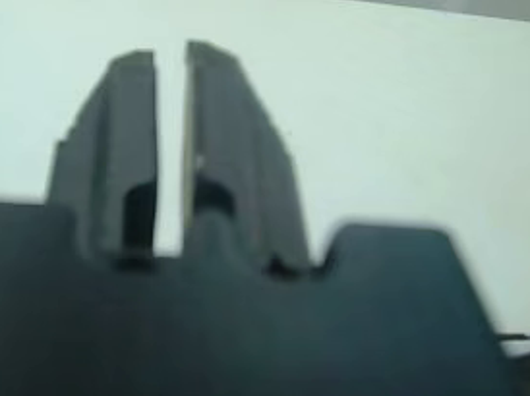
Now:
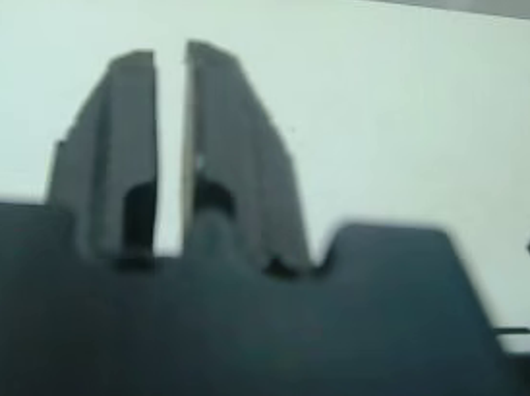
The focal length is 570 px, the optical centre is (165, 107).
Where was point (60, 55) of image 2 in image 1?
[57, 57]
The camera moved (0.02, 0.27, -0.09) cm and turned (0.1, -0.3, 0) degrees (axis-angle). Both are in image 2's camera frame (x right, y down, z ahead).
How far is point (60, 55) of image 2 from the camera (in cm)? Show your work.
Match in image 1: (57, 57)
Lens distortion: small
Without the rotation = (57, 57) rotated by (-0.1, 0.3, 0) degrees = (60, 58)
Shift in y = 58 - 55 = 3 px, too small to triangulate
Depth ≈ 45.6 cm
